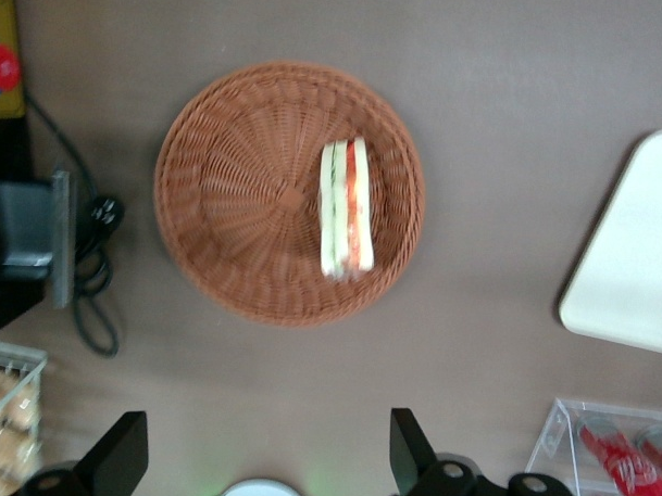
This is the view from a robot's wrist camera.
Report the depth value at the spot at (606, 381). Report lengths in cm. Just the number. 60
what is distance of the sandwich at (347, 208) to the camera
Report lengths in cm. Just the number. 42
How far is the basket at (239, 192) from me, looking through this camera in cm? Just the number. 49
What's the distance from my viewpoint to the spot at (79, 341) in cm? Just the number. 57
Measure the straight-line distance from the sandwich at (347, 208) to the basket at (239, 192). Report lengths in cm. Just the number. 14
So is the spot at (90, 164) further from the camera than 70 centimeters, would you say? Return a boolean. False
